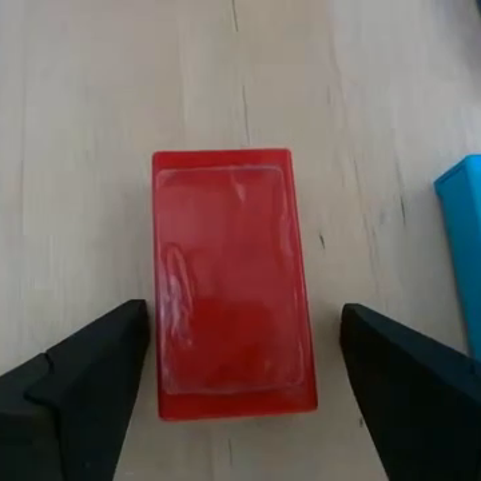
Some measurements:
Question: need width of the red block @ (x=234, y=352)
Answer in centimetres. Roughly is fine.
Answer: 3 cm

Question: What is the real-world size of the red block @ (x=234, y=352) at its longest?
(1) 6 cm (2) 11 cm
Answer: (1) 6 cm

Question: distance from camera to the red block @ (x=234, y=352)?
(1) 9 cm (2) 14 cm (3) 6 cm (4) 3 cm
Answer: (1) 9 cm

